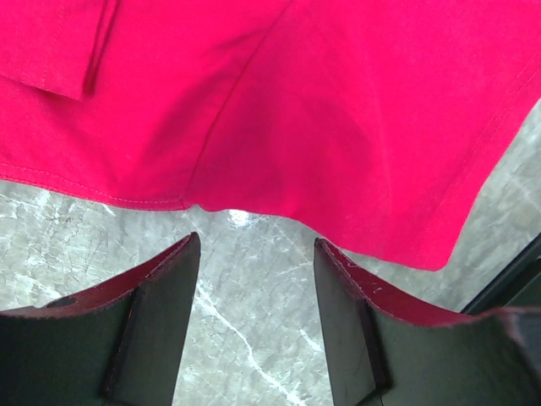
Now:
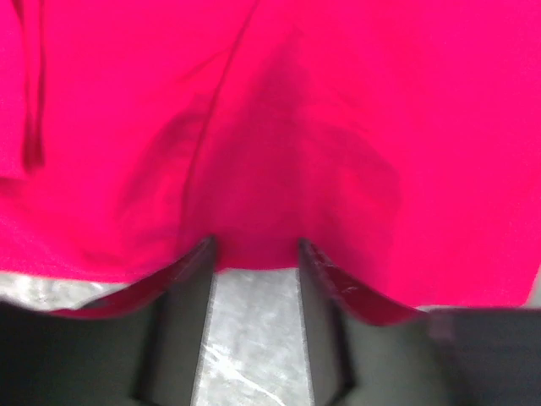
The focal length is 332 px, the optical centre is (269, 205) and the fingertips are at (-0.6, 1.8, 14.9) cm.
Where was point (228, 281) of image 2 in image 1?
[224, 221]
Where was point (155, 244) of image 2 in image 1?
[171, 179]
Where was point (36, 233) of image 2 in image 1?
[75, 153]
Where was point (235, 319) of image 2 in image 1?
[223, 257]
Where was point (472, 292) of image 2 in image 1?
[409, 254]
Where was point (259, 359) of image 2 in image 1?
[236, 298]
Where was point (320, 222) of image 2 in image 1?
[304, 180]
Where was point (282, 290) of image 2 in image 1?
[267, 236]
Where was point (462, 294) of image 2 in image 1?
[402, 255]
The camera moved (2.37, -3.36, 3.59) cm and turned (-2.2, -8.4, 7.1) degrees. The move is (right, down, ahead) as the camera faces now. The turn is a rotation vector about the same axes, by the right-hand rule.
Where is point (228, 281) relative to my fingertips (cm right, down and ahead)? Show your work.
Match in image 1: (224, 221)
Lens distortion: small
With the camera's turn undone = (224, 221) rotated by (2.2, 8.4, -7.1) degrees = (274, 211)
Shift in y = 211 - 281 = -70 px
Pixels from centre = 211 - 205 = 6 px
Depth = (focal length · move down - pixels from centre · move ahead) / shift = (332 · (-3.36) - 6 · 3.59) / (-70) = (-1115.52 - 21.54) / (-70) = -1137.06 / (-70) = 16.2 cm
Right of the camera = (x - centre x) · depth / focal length = (228 - 269) · 16.2 / 332 = -2.0 cm
Down from the camera = (y - centre y) · depth / focal length = (281 - 205) · 16.2 / 332 = 3.7 cm
Offset = (right, down, depth) - fingertips = (-2.0, 3.7, 16.2) - (-0.6, 1.8, 14.9) = (-1.4, 1.9, 1.3) cm
Would closing now pinch that exact spot? no
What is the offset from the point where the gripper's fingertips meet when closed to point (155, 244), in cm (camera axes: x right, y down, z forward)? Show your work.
Match in image 1: (171, 179)
Lens distortion: small
With the camera's turn undone = (171, 179) rotated by (2.2, 8.4, -7.1) degrees = (219, 176)
Shift in y = 176 - 244 = -68 px
Pixels from centre = 176 - 205 = -29 px
Depth = (focal length · move down - pixels from centre · move ahead) / shift = (332 · (-3.36) - (-29) · 3.59) / (-68) = (-1115.52 - (-104.11)) / (-68) = -1011.41 / (-68) = 14.9 cm
Right of the camera = (x - centre x) · depth / focal length = (155 - 269) · 14.9 / 332 = -5.1 cm
Down from the camera = (y - centre y) · depth / focal length = (244 - 205) · 14.9 / 332 = 1.8 cm
Offset = (right, down, depth) - fingertips = (-5.1, 1.8, 14.9) - (-0.6, 1.8, 14.9) = (-4.5, 0.0, 0.0) cm
Would closing now pinch that exact spot? maybe
